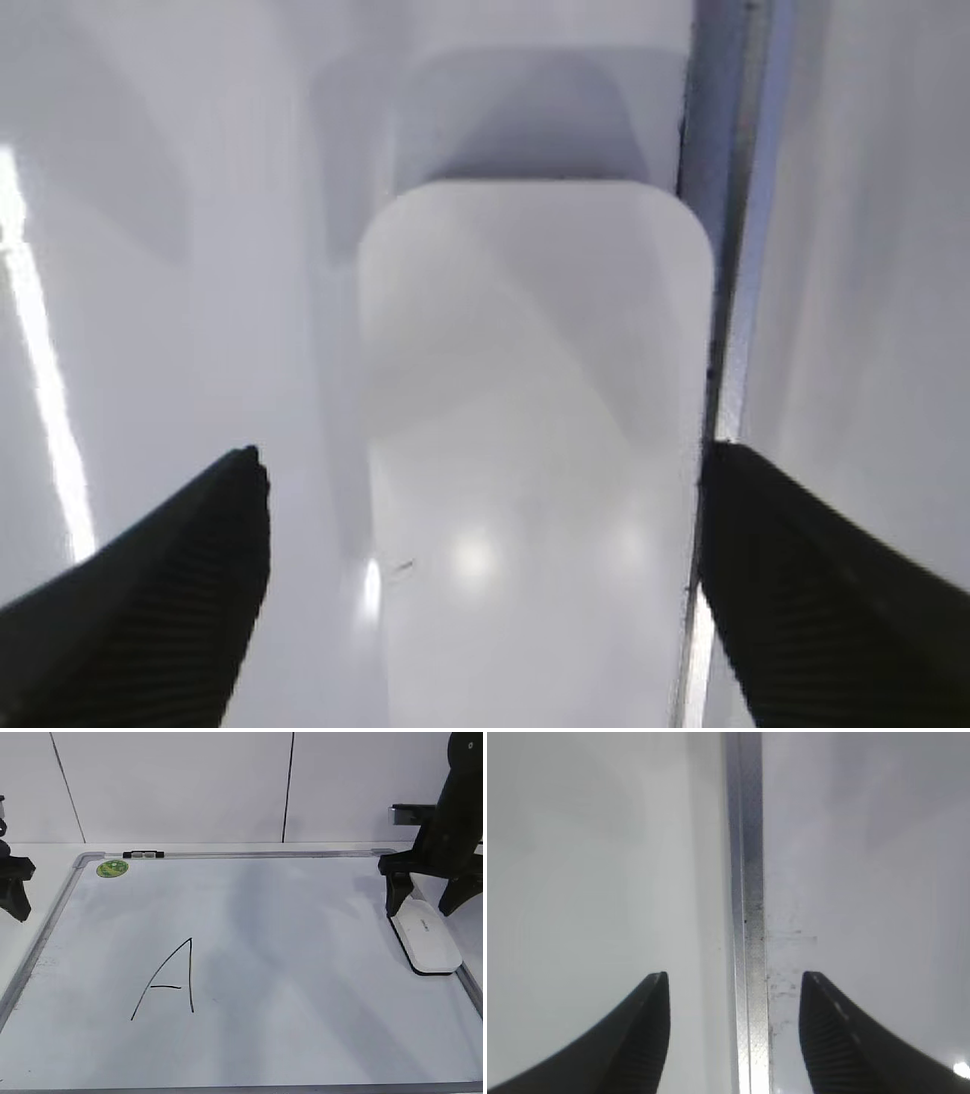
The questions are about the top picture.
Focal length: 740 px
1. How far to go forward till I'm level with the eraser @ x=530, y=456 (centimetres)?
3.5
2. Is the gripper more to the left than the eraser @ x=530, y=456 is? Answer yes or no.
yes
